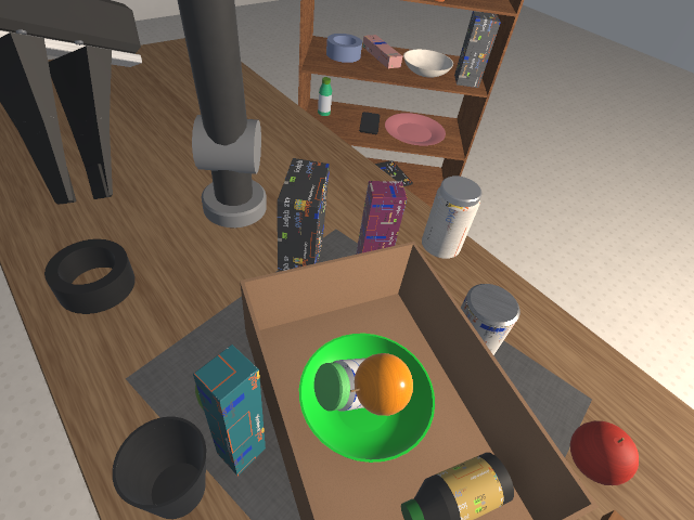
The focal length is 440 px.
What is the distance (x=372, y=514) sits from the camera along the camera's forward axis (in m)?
0.502

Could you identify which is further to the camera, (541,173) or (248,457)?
(541,173)

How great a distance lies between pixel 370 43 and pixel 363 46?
1.86 inches

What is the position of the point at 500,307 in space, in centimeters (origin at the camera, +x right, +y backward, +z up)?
(20.9, -59.5, -6.4)

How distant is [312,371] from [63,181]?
391 millimetres

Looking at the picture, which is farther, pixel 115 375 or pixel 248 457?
pixel 115 375

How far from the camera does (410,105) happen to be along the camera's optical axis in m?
2.797

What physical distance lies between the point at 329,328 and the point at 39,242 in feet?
1.671

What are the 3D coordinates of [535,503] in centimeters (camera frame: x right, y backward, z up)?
(21.8, -50.5, -28.2)

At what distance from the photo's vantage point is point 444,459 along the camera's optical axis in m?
0.552

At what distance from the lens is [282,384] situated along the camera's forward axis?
599 mm

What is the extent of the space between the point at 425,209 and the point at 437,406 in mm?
428

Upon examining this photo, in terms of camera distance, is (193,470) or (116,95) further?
(116,95)

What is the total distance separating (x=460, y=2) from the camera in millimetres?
1220

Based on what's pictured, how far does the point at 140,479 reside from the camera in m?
0.469

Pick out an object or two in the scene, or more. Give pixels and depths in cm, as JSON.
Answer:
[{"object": "box", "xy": [301, 213], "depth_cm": 61.1}, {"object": "jar", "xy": [451, 217], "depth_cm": 72.8}, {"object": "cup", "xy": [162, 467], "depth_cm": 50.5}]

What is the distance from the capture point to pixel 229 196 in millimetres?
774

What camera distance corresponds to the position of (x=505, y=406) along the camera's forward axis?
0.519m
